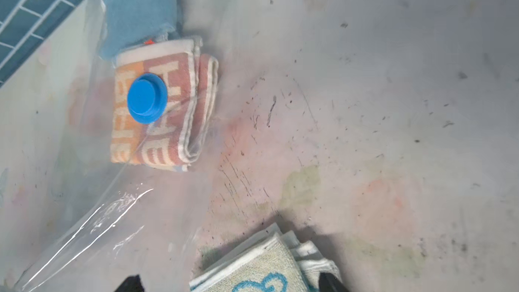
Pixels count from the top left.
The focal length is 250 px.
Q: To grab the orange lettered towel seen at 157,126, do I steer left or right?
a. left
b. right
A: a
Q: How much further along its pointing direction must the tool tip go to reach the level of the orange lettered towel seen at 157,126?
a. 20.1 centimeters
b. 73.6 centimeters
c. 47.7 centimeters
d. 31.0 centimeters
A: a
Q: From the hand camera, give the blue towel seen at 138,7's vertical offset from the gripper centerline.
a. down: 8.7 centimeters
b. up: 8.7 centimeters
A: b
